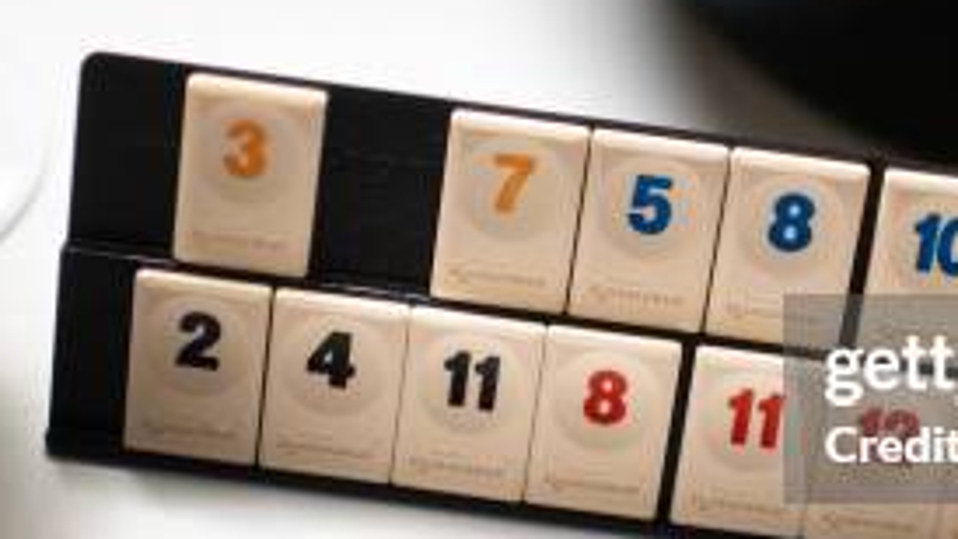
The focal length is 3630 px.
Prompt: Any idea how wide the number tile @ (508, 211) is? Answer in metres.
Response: 0.020 metres

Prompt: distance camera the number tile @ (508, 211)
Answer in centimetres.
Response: 54.0 centimetres

